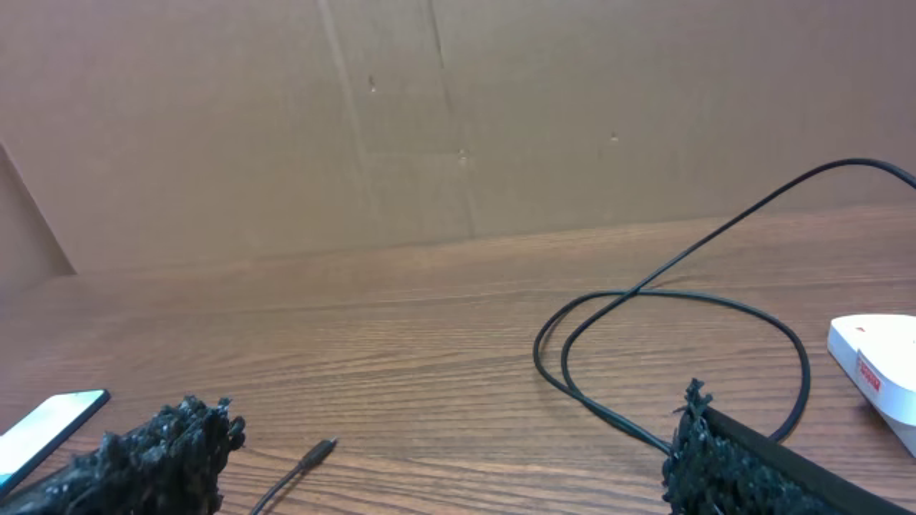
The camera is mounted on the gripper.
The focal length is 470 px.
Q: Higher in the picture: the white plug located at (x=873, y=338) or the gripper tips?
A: the white plug located at (x=873, y=338)
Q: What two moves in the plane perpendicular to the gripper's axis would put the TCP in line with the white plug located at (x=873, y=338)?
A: right: 277 millimeters, down: 105 millimeters
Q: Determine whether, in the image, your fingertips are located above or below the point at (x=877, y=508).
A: above
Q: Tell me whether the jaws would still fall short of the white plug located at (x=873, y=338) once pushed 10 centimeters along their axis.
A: yes
